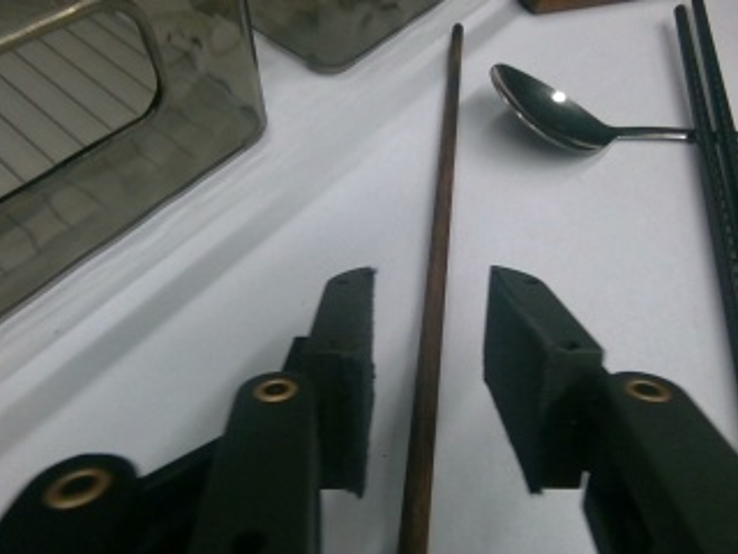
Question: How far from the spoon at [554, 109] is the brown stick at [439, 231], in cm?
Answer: 5.9 cm

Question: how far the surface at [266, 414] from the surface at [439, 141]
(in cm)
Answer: 13.3 cm

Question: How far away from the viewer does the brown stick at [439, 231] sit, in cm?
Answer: 15.4 cm

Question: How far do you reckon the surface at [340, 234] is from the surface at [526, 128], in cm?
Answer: 8.2 cm

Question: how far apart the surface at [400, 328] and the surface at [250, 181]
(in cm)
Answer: 7.0 cm

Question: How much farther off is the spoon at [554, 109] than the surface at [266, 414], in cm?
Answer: 10.0 cm

